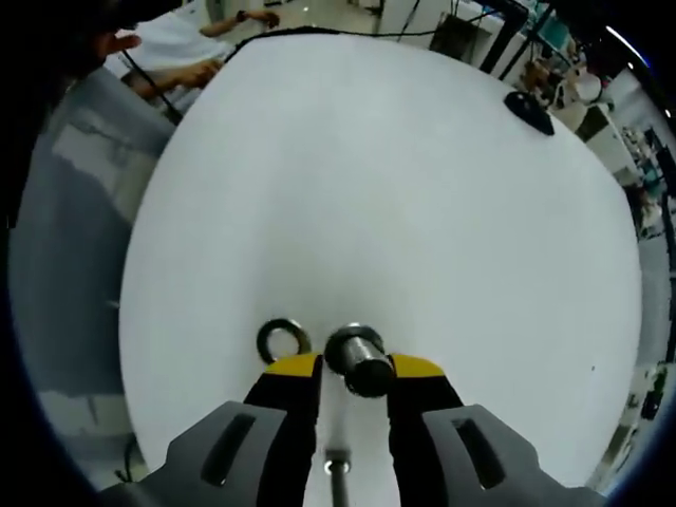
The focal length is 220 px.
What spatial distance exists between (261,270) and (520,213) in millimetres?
229

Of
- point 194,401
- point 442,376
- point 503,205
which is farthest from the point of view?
point 503,205

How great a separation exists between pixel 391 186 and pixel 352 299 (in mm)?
87

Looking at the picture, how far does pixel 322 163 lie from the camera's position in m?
0.160

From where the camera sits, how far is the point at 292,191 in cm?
15.3

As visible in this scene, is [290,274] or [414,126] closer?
[290,274]

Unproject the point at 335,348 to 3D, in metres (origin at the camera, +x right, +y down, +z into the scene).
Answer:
(-0.006, 0.054, 0.127)

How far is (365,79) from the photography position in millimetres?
188

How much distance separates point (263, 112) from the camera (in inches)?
6.68

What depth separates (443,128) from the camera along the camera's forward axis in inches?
7.00

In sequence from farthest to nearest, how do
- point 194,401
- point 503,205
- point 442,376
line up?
point 503,205 > point 194,401 > point 442,376

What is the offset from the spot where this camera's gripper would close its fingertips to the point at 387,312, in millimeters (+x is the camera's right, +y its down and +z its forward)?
(22, -27, 14)

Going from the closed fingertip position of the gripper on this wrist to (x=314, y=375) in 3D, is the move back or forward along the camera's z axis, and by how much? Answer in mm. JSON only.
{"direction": "back", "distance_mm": 44}

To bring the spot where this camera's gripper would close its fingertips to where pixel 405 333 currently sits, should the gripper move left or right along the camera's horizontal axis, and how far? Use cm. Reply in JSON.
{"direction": "right", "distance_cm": 3.4}

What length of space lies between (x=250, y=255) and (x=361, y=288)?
0.077 metres

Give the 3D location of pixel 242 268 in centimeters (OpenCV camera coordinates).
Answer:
(-7.0, 0.7, 13.9)

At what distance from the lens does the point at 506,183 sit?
6.70 inches

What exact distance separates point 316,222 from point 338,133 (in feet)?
0.272

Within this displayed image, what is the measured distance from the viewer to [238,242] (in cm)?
14.3

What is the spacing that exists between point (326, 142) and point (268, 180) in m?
0.056

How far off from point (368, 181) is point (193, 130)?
0.622 ft

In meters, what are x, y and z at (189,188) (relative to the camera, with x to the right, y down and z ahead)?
(-0.133, -0.059, 0.150)

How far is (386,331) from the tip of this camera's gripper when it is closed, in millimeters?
29

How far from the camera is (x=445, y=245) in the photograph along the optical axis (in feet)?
0.497

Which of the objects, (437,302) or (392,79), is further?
(392,79)

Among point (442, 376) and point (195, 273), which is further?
point (195, 273)

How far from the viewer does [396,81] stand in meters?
0.191
